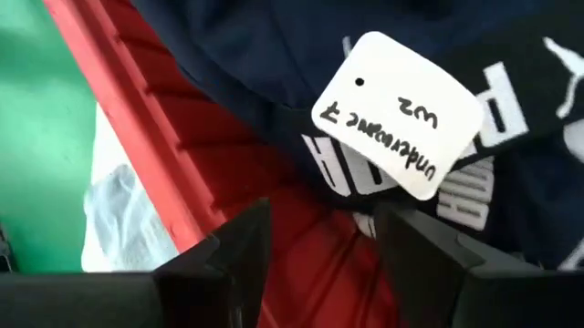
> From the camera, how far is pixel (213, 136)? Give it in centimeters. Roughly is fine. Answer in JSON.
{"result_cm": 15}
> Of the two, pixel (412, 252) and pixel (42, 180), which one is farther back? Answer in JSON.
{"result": "pixel (42, 180)"}
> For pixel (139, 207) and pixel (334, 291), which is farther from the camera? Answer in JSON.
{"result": "pixel (139, 207)"}
